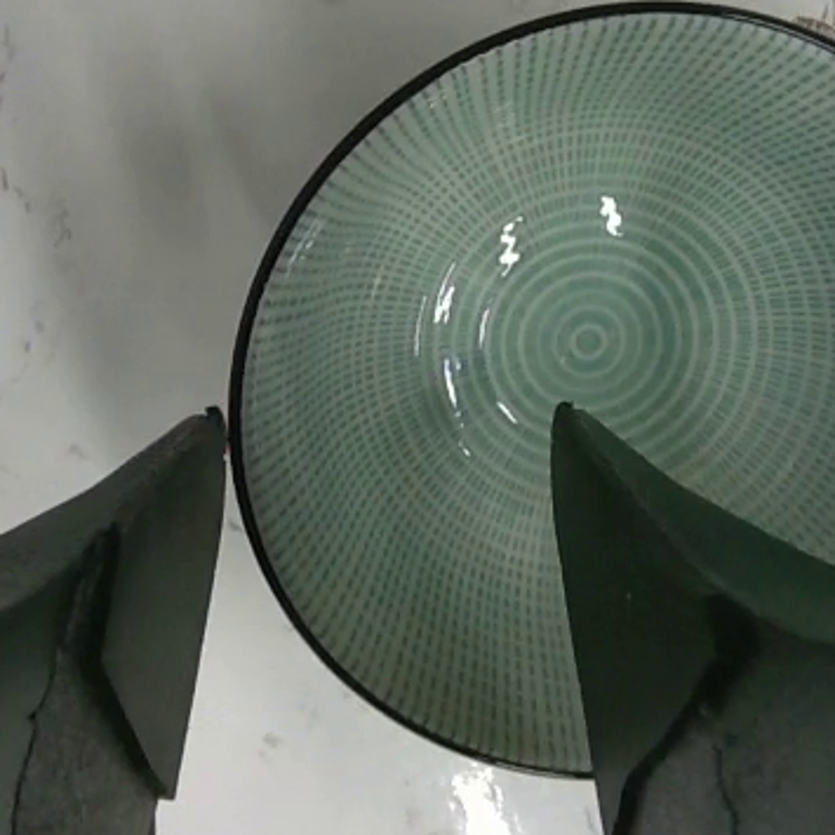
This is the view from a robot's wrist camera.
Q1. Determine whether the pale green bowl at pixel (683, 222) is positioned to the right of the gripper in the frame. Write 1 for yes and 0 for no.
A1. 1

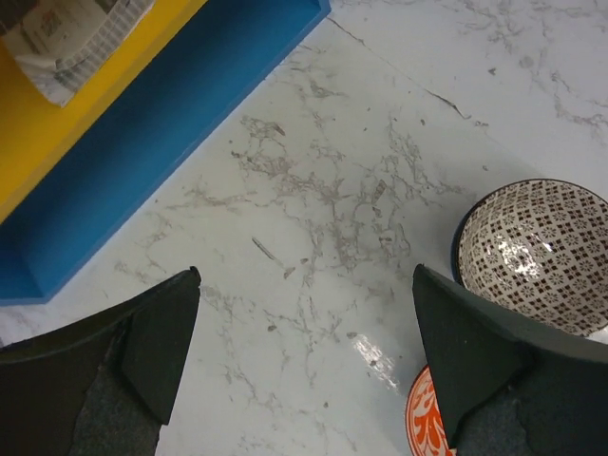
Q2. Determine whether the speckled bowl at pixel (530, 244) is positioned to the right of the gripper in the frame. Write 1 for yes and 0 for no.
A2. 1

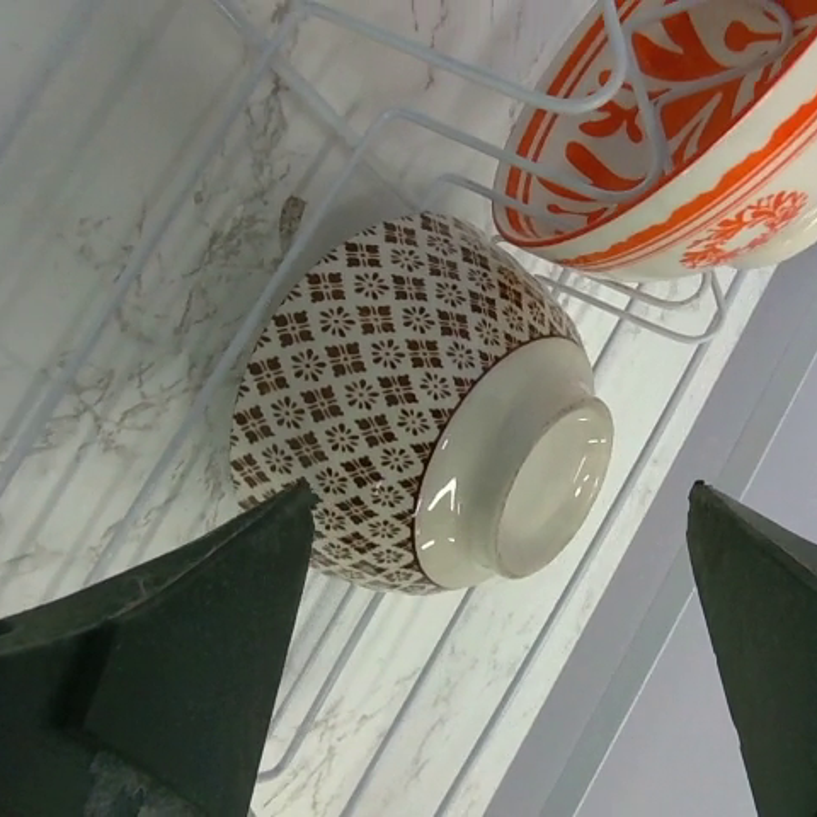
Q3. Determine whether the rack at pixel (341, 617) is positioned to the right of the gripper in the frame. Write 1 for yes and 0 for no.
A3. 0

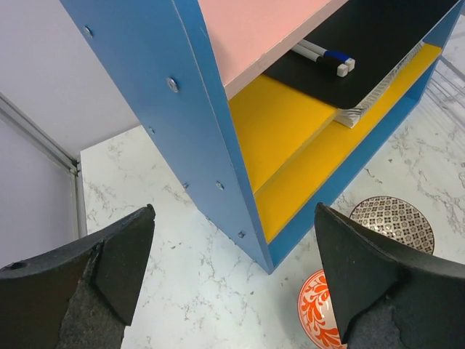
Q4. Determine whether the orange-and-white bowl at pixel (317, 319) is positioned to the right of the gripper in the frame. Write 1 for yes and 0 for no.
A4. 1

